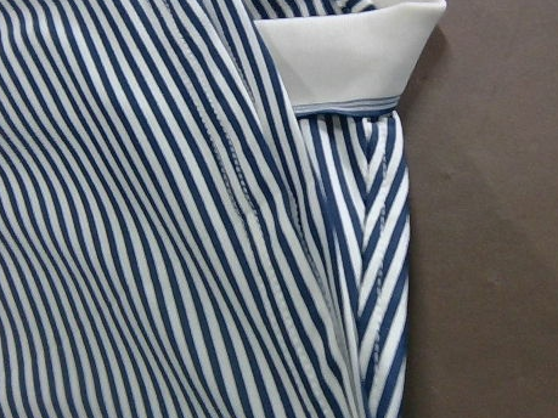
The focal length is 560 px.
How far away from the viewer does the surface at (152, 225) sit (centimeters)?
21.6
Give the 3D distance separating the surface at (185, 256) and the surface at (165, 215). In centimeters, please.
1.7
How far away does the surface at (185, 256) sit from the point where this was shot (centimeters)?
21.0
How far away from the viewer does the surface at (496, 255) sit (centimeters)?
18.8
